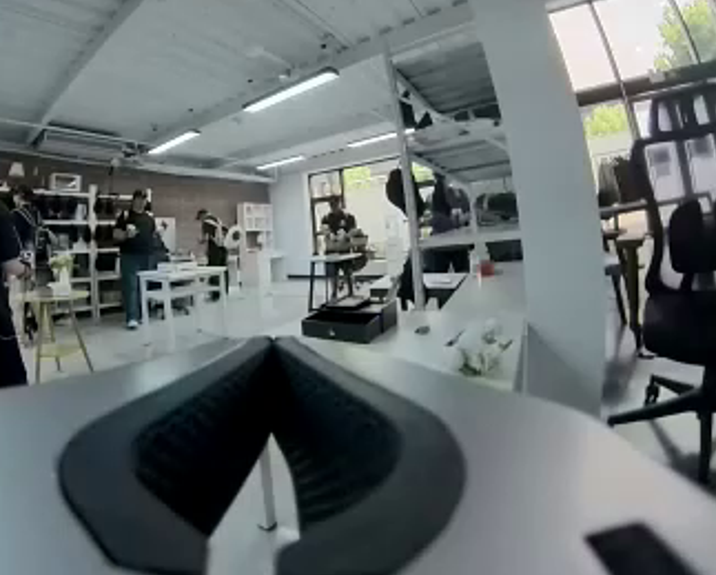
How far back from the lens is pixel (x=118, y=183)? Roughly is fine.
405 cm.
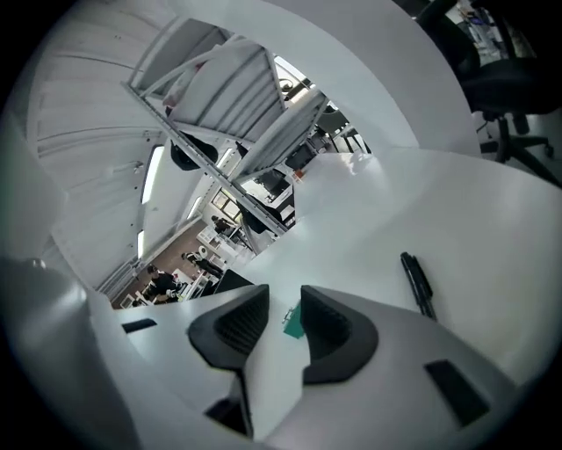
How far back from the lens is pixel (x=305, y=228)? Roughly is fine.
31 cm.
